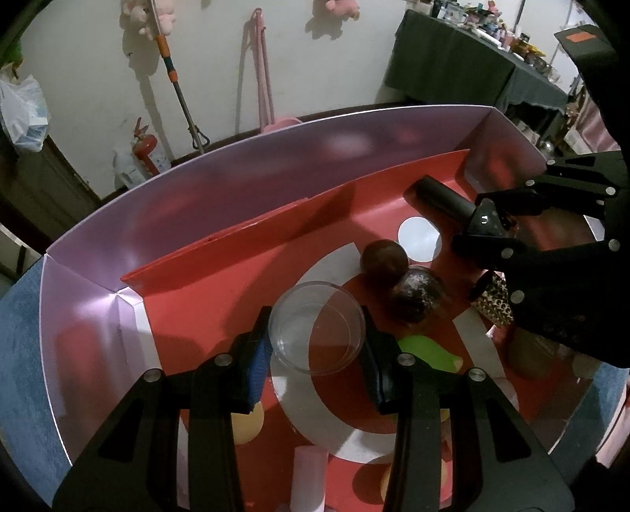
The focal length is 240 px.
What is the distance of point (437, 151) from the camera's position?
0.146 metres

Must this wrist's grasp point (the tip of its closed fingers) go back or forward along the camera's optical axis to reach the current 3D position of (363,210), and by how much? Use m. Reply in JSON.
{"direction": "forward", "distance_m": 0.021}

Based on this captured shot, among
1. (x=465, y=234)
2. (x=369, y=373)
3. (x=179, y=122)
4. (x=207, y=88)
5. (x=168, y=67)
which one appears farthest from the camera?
(x=179, y=122)

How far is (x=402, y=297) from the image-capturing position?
0.371ft

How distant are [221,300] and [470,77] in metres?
1.204

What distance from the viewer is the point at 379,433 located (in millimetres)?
101

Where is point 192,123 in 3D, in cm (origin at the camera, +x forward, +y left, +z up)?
(80.3, 49.2, 51.9)

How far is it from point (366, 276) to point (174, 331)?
0.379ft

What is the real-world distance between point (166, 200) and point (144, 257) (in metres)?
0.043

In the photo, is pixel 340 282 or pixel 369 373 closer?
pixel 369 373

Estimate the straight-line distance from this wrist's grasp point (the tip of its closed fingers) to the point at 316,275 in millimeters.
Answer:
22

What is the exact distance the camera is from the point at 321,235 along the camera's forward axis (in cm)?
14.6

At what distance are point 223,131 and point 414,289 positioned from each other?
126.8 cm

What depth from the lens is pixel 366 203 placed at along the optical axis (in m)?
0.150

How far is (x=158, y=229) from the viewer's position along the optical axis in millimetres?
104

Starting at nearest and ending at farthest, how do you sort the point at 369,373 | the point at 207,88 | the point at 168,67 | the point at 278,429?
the point at 369,373, the point at 278,429, the point at 168,67, the point at 207,88

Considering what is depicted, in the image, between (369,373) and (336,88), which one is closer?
(369,373)

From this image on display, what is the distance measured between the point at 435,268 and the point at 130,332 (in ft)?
0.663

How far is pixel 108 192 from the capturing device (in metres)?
0.973

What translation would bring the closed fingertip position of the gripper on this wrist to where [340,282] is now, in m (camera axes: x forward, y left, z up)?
(0.006, -0.016, 0.017)

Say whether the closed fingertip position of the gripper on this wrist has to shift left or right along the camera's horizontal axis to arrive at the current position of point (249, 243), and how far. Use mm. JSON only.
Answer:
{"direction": "left", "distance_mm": 35}

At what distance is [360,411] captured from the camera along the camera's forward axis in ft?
0.351

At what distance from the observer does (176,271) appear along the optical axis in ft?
0.391

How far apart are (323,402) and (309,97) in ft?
4.401

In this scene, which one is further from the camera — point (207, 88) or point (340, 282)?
point (207, 88)

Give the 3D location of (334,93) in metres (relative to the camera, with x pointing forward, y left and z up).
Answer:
(1.139, -0.119, 0.874)

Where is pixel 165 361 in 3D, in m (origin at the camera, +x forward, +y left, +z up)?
(0.114, 0.087, -0.065)
